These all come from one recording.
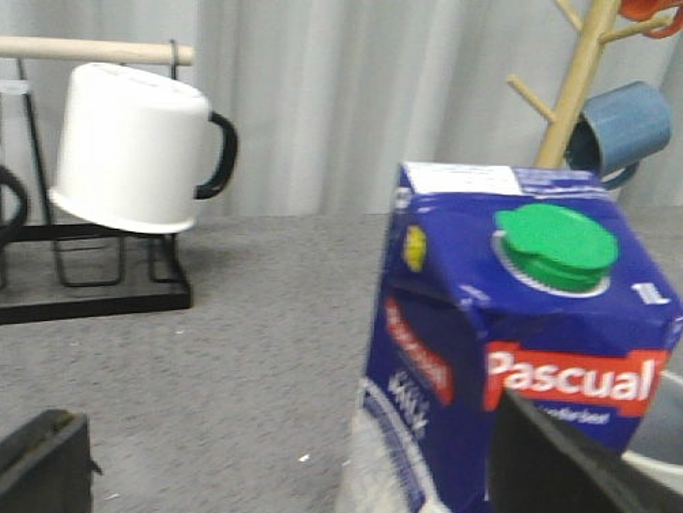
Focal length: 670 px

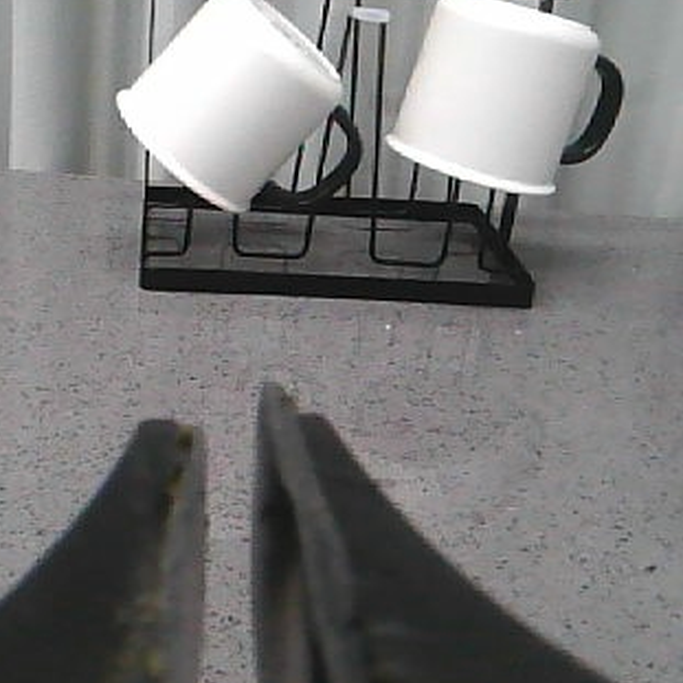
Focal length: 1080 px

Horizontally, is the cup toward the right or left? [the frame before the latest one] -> left
